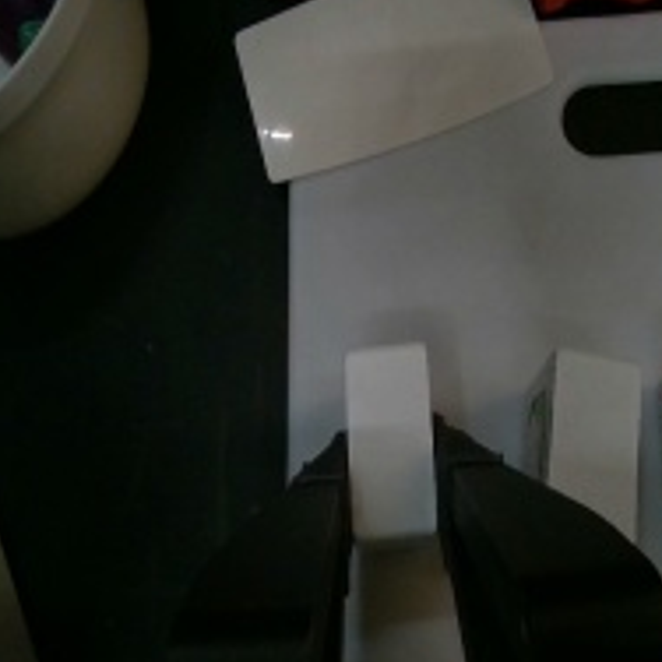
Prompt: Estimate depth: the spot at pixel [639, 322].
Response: 156 millimetres

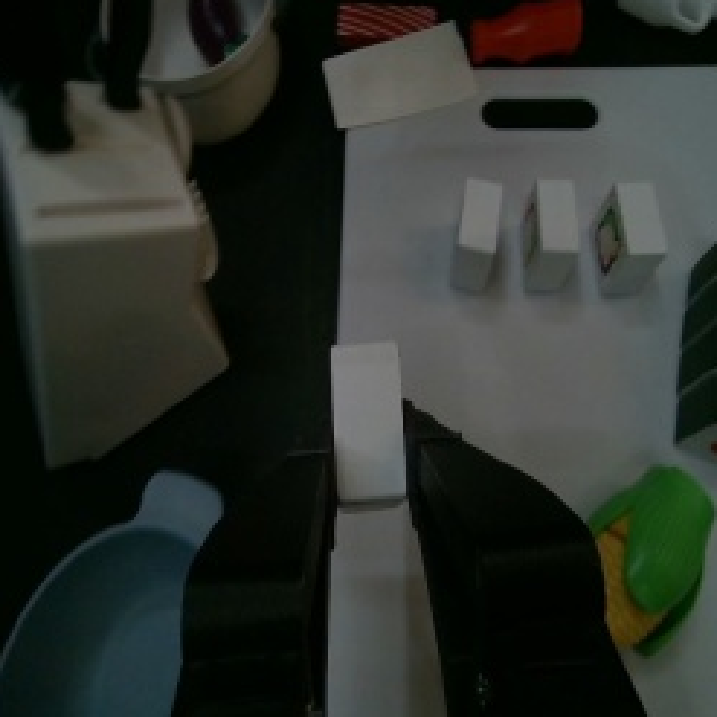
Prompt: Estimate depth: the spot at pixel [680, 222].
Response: 276 millimetres

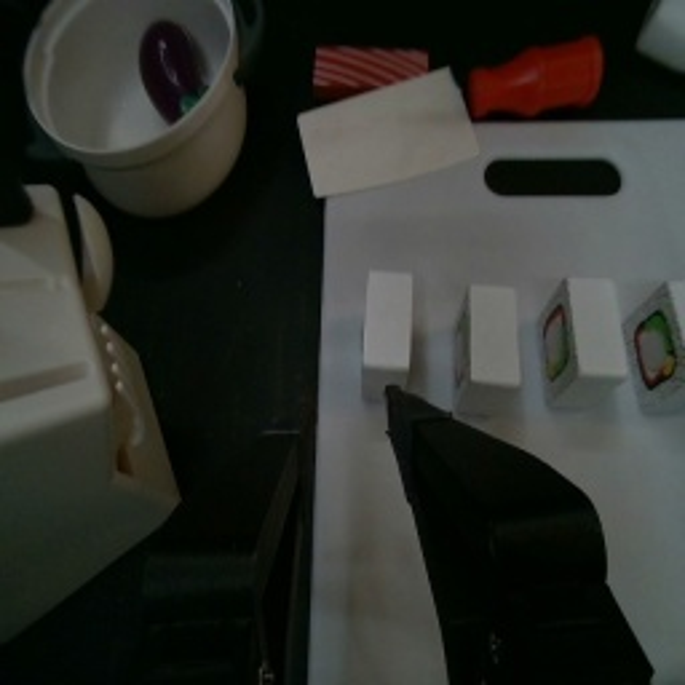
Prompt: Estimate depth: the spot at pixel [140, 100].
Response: 267 millimetres

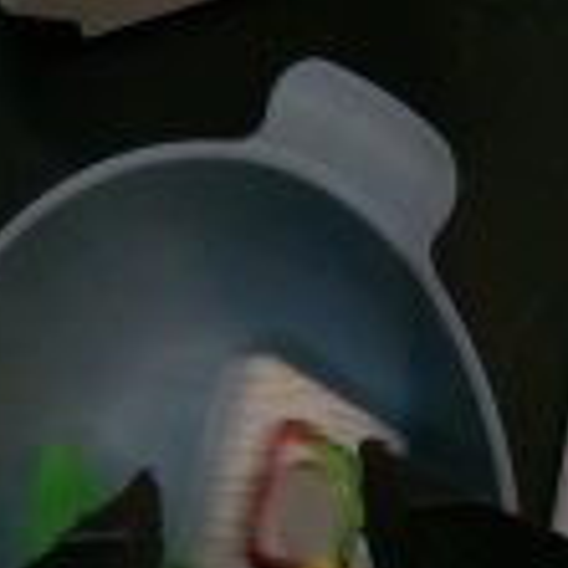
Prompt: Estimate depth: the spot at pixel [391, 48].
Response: 212 millimetres

